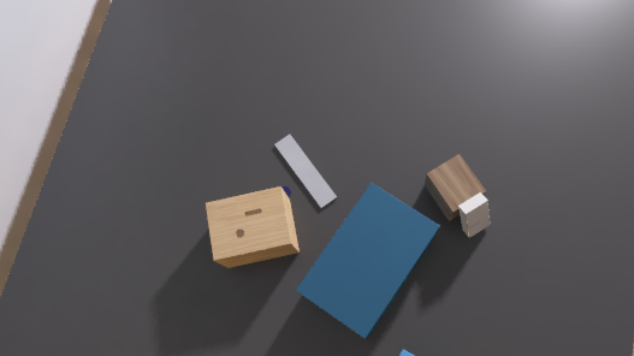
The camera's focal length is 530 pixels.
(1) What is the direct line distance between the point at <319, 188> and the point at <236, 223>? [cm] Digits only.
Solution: 16.4
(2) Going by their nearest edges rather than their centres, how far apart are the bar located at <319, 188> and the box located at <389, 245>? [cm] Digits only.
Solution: 4.8
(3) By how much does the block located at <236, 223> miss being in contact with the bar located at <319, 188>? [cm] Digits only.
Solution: 3.6
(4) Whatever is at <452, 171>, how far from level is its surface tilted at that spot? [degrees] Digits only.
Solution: 0
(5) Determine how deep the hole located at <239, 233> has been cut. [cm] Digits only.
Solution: 0.7
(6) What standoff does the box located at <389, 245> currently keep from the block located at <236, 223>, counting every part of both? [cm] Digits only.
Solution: 4.6
